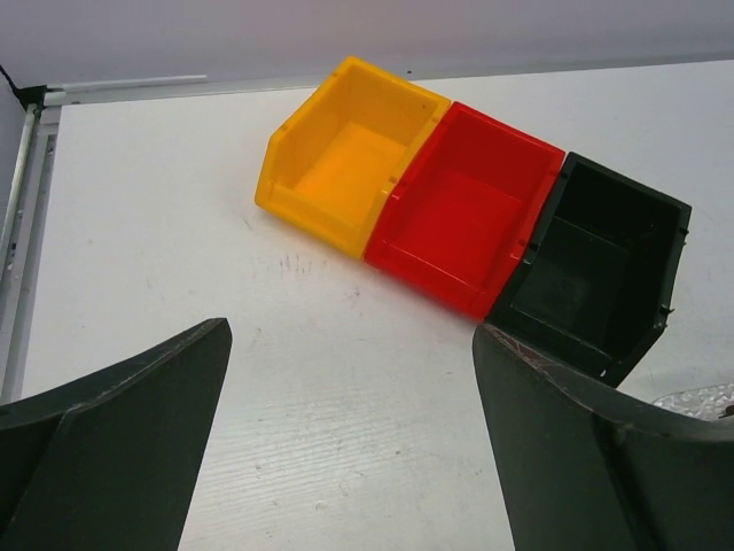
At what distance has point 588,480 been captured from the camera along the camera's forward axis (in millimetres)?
72

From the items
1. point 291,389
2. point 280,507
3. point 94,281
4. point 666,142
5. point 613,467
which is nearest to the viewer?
point 613,467

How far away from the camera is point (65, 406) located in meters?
0.077

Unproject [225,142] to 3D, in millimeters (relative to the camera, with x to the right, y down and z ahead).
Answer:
(-155, -153, 499)

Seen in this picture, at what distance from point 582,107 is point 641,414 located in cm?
60.2

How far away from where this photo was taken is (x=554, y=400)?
8.5 cm

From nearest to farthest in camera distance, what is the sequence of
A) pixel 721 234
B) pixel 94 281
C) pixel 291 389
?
pixel 291 389 → pixel 94 281 → pixel 721 234

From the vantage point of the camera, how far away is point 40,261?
0.417 m

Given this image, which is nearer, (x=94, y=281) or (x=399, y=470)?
(x=399, y=470)

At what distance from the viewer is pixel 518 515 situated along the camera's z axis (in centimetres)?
10.5

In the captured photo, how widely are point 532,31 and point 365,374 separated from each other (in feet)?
1.667

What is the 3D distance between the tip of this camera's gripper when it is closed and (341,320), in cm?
26.5

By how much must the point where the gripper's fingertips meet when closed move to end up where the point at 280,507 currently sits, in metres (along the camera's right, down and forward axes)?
(-0.059, 0.155, 0.190)

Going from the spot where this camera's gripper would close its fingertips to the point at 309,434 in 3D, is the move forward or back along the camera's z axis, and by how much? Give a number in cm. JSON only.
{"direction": "forward", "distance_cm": 21.6}

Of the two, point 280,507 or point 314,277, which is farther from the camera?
point 314,277

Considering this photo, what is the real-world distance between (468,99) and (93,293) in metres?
0.472

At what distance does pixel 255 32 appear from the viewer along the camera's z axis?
1.724ft

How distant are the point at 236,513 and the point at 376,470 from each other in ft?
0.362

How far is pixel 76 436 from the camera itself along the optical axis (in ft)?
0.239

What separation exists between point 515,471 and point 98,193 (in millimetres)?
484

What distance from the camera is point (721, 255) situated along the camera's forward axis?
482 millimetres

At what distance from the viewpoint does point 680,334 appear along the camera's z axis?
0.434m

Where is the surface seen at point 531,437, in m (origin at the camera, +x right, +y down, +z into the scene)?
(0.036, 0.034, 0.097)

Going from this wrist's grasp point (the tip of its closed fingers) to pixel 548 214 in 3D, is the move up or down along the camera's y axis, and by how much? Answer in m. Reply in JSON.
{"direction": "up", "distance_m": 0.075}

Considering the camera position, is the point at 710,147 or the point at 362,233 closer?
the point at 362,233

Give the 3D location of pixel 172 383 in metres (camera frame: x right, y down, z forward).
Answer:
(-0.046, 0.025, 0.108)

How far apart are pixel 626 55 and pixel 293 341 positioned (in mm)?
639
